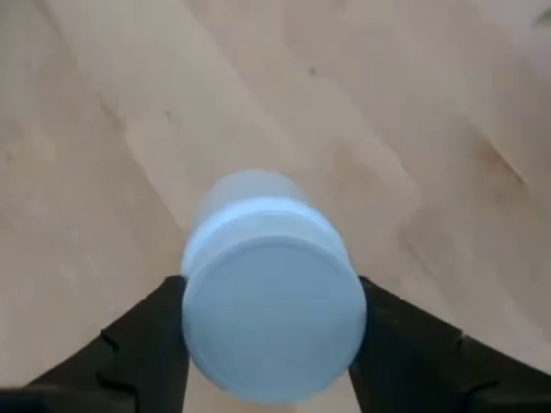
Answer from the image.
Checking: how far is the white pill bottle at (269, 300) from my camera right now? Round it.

Around 9 cm

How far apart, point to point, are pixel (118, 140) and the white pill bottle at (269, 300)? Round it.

Around 28 cm

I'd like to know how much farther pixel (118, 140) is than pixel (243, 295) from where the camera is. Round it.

Around 24 cm

